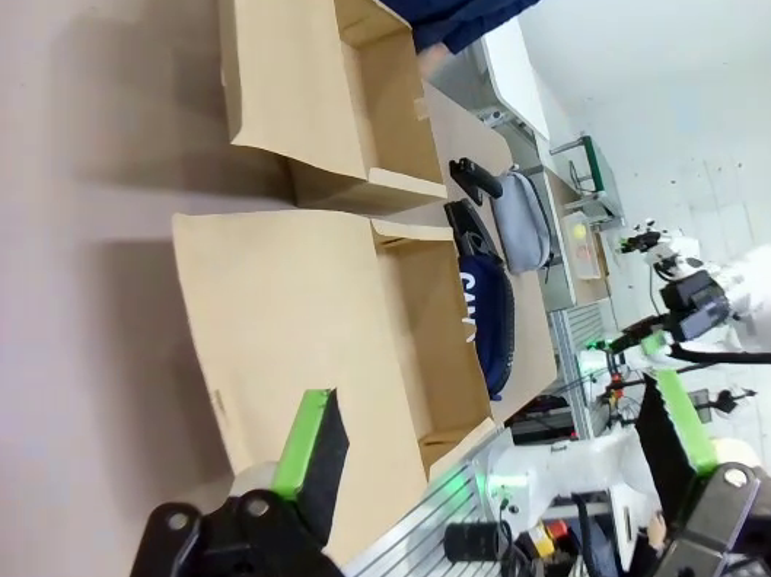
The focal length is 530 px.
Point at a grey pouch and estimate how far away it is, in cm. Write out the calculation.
Position in the image: (522, 223)
Edges: (508, 172), (535, 269)
Size in pixels = sqrt((535 - 508)**2 + (269 - 172)**2) = 101 px
Actual size ~ 22.2 cm
Depth = focal length * actual size / size in pixels = 530 * 22.2 / 101 = 116.5 cm
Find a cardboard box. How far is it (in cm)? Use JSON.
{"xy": [322, 77], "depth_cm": 42.9}
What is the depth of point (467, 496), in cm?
96.0
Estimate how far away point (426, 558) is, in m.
0.780
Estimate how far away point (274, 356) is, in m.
0.322
